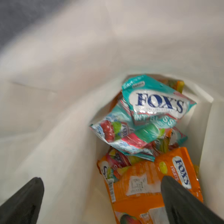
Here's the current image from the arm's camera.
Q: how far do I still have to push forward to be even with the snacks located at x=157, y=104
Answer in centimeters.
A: about 11.6cm
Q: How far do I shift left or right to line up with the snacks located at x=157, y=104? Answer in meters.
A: 0.089m right
